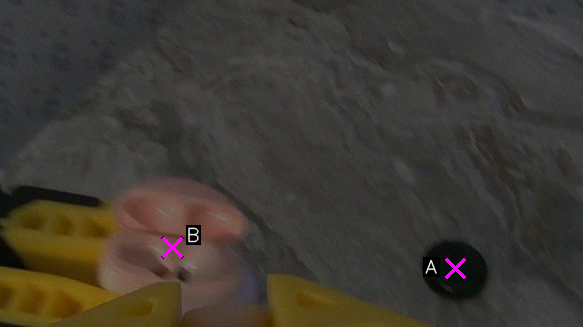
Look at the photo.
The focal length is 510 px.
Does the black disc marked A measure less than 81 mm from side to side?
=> Yes.
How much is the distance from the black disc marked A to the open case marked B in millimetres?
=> About 313 mm.
